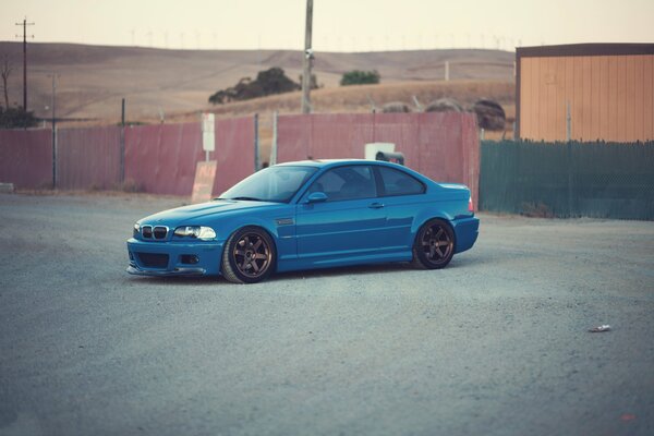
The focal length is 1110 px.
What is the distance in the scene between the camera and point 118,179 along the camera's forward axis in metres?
38.9

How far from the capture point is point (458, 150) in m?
26.8

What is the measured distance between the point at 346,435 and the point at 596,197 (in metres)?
19.4

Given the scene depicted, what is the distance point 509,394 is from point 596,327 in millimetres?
2622

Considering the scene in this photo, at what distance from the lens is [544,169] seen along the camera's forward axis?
2509cm

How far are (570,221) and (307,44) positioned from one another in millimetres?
12676

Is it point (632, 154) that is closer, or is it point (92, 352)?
point (92, 352)

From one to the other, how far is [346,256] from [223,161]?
66.8ft

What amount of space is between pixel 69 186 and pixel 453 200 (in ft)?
96.4

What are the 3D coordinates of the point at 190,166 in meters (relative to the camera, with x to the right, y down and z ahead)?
(-4.31, -1.63, 34.91)

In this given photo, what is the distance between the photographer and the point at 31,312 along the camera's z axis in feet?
34.0

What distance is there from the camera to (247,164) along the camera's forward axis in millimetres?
31750

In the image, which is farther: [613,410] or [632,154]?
[632,154]

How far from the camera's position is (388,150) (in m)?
27.0

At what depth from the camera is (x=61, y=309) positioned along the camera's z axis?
10.5 metres

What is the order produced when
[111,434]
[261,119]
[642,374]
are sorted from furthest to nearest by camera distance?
[261,119] → [642,374] → [111,434]

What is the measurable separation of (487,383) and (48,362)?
315cm

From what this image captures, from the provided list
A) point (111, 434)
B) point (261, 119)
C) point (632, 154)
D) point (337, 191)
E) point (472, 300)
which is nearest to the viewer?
point (111, 434)

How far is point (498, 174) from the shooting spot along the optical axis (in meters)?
26.0

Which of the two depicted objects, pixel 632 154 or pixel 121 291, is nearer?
pixel 121 291

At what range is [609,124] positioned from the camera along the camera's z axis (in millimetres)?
33188

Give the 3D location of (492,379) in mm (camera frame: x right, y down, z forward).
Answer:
(1077, 1056, 7219)

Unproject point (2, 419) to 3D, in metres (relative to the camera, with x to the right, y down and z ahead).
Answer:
(-1.86, 1.15, 6.34)
